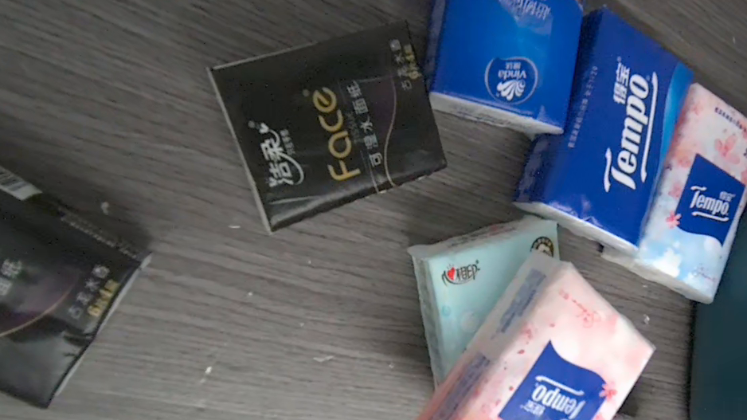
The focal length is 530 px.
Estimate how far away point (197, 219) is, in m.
0.17
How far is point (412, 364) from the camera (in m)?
0.21
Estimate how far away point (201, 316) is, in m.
0.18
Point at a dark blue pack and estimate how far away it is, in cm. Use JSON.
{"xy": [594, 167], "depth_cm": 19.8}
